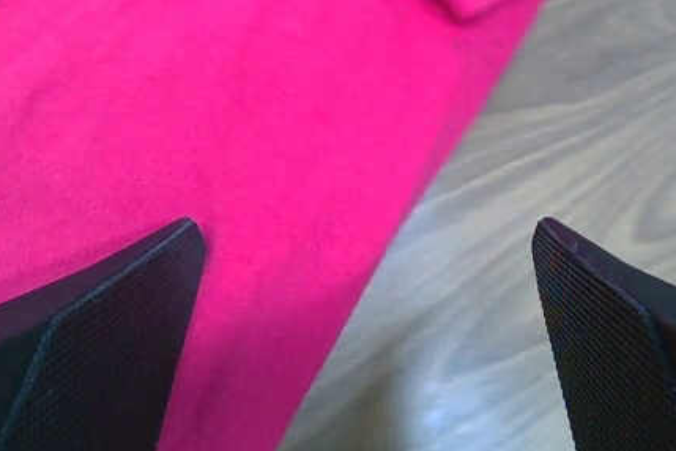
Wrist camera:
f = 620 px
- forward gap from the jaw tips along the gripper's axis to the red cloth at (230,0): 6.7 cm
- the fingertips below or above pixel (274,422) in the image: above
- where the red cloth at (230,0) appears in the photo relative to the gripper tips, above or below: above
